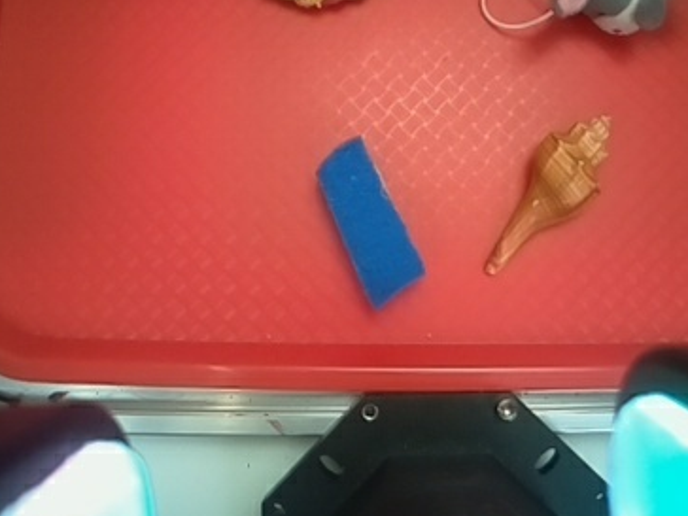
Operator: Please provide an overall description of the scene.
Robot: Several small objects rest on a red, textured surface, including a blue rectangular piece, a brown spiral shell and a partly visible gray item with a thin pale tail. A yellowish object is only just visible at the top edge. Parts of the gripper and a black bracket appear along the bottom of the view.
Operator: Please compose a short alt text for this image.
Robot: A blue rectangular piece and a brown spiral shell lie on a red surface in front of a gripper.
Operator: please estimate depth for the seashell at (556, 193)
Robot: ~26.7 cm
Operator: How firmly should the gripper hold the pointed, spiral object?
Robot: Gently, to avoid chipping it.
